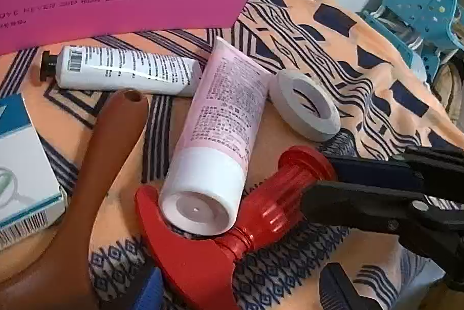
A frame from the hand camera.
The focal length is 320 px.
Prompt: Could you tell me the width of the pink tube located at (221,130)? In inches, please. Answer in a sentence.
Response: The true width of the pink tube located at (221,130) is 1.3 inches.

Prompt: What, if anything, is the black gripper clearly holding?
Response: It doesn't clearly appear to be holding anything, though one jaw is close to the red object's ribbed handle.

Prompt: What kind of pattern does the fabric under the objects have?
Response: It has dark blue stripes and geometric shapes on a peach-orange background.

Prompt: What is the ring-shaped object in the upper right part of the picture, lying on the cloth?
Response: A white roll of tape

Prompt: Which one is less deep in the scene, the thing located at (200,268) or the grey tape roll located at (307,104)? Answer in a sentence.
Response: Between the thing located at (200,268) and the grey tape roll located at (307,104), the one more in the foreground is the thing located at (200,268).

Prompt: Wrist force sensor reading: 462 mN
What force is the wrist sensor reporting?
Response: 462 mN

